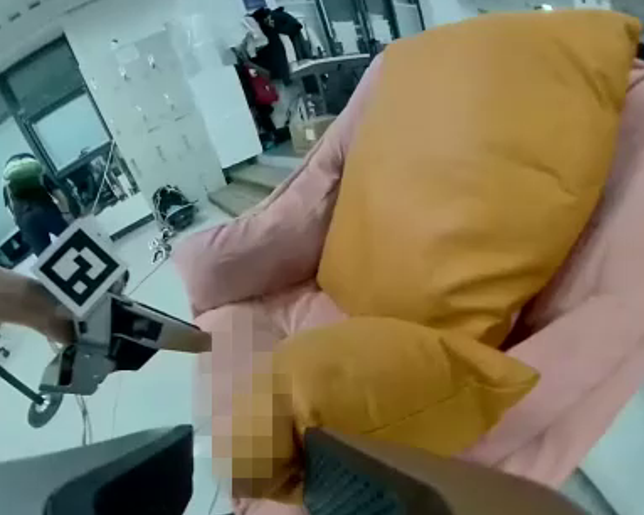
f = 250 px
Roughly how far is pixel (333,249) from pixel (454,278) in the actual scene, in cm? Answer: Somewhere around 24.7 centimetres.
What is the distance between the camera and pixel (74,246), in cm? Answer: Approximately 14.7 centimetres.
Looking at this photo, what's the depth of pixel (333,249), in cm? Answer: Maybe 48.7 centimetres.
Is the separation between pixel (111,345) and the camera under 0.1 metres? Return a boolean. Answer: False
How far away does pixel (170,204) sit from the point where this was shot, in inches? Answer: Roughly 89.0 inches from the viewpoint.
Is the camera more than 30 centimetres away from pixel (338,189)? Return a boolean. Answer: True
